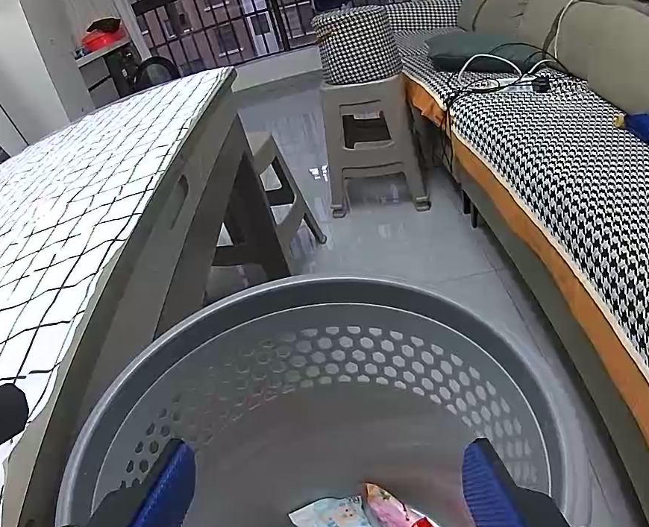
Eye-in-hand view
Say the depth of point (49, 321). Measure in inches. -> 11.1 in
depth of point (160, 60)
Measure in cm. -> 312.0 cm
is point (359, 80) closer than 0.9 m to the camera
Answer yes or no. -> No
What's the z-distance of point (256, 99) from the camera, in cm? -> 346.3 cm
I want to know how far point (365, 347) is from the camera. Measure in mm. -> 300 mm
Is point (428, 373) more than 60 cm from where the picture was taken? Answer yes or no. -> No
